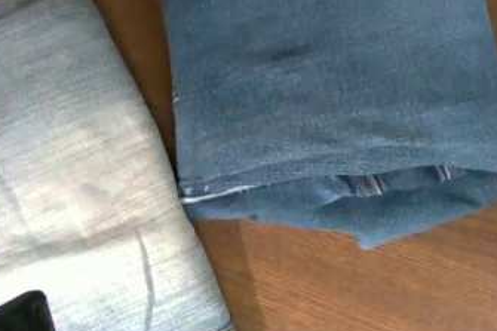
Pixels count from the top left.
With respect to the blue cloth seen at (353, 131), the pale grey cloth seen at (24, 193) is positioned to the left in the frame.
Toward the pale grey cloth seen at (24, 193), the blue cloth seen at (353, 131) must move in the image in this vertical direction: down.
